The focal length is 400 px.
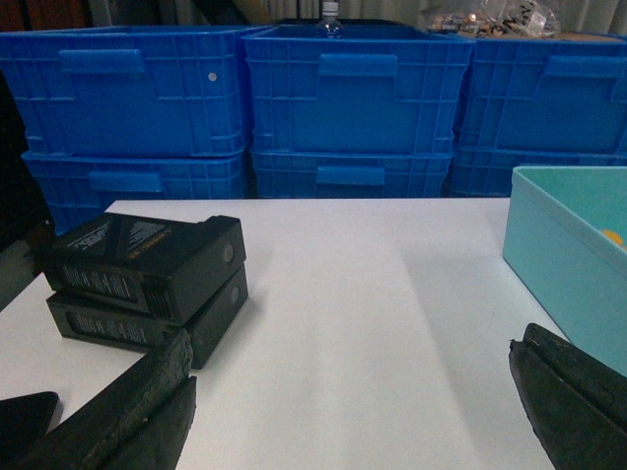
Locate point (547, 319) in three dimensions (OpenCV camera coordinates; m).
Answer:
(0.208, 0.075, 0.345)

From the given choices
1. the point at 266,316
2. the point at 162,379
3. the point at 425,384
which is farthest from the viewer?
the point at 266,316

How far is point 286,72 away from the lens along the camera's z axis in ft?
1.77

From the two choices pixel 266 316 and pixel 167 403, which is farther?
pixel 266 316

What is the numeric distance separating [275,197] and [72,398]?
411mm

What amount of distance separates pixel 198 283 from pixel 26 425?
0.446 ft

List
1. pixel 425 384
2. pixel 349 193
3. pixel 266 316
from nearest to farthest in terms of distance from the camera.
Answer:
1. pixel 425 384
2. pixel 266 316
3. pixel 349 193

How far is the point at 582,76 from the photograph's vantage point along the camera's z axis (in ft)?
1.79

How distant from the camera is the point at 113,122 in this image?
1.773 feet

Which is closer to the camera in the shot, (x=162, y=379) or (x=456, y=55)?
(x=162, y=379)

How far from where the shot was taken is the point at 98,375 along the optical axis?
29.4 centimetres

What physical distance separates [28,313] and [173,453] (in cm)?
34.8

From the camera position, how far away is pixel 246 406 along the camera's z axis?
27.1 cm

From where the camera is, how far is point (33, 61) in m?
0.51

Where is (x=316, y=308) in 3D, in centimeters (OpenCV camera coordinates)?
(0.3, 6.8, 36.1)

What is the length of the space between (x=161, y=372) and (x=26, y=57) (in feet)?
1.92

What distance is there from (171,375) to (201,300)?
0.21 meters

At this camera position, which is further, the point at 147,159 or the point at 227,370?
the point at 147,159

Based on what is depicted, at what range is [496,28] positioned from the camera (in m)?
0.71

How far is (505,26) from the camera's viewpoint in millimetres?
718

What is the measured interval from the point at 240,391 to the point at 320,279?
0.15 metres

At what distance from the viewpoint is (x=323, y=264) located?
1.396 ft

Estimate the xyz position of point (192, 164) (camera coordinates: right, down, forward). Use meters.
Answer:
(-0.167, -0.098, 0.557)
